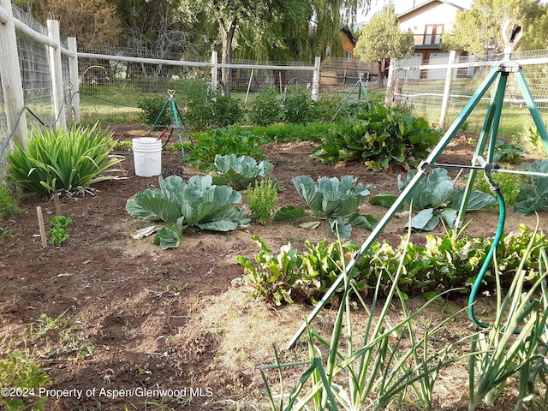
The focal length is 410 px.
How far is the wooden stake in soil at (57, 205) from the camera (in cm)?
342.8
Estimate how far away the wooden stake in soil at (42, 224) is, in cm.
291.6
